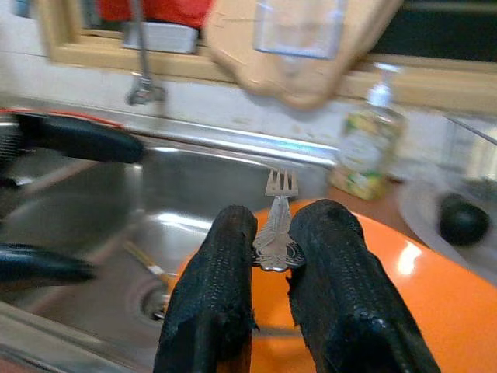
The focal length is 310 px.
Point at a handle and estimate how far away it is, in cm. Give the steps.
Pixel: (78, 137)
Edge pixels: (74, 157), (81, 119)
Span in pixels = √((81 − 74)² + (157 − 119)²) = 39 px
Physical span ≈ 2.3 cm
Depth = focal length × physical span / span in pixels = 310 × 2.3 / 39 = 18.3 cm
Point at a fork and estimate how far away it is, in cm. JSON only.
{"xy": [276, 252], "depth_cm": 9.2}
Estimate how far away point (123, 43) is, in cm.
65.9
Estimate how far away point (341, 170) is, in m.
0.452
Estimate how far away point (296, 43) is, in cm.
47.5
